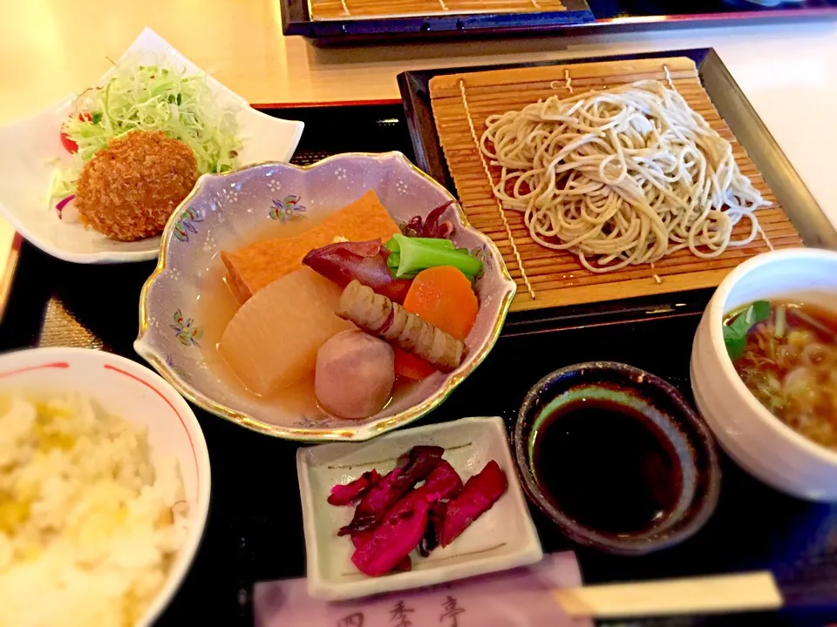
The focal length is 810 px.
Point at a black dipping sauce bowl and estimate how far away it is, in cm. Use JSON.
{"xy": [616, 457], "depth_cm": 32.5}
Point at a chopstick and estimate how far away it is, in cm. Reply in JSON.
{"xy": [672, 596], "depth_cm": 30.1}
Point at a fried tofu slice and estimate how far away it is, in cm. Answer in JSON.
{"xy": [296, 247], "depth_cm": 37.8}
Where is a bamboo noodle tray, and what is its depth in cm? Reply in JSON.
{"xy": [565, 266], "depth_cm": 40.2}
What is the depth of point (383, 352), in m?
0.334
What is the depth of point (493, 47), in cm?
52.9
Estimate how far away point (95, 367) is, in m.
0.314
